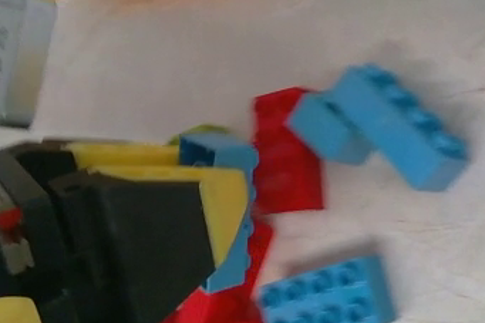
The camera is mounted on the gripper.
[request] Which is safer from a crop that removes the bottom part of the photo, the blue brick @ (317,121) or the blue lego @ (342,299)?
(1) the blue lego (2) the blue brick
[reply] 2
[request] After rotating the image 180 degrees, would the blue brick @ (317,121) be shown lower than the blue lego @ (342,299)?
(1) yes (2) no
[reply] 1
